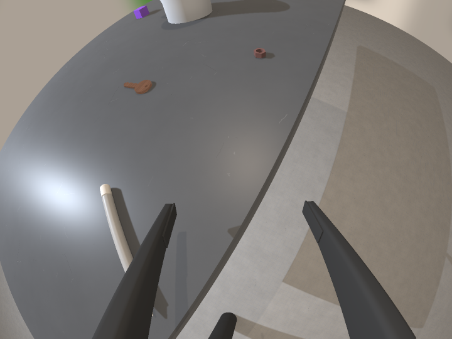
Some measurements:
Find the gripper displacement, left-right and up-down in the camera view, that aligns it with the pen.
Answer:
left by 9.3 cm and down by 2.4 cm
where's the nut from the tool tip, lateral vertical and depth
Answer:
right by 3.1 cm, up by 10.2 cm and forward by 14.3 cm
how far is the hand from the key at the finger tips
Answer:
approx. 18.7 cm
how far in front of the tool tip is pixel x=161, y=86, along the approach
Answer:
approx. 13.1 cm
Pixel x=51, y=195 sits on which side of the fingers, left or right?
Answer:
left
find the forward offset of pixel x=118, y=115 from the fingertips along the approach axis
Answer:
approx. 10.9 cm
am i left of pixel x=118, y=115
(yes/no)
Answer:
no
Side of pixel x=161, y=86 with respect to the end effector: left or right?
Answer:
left
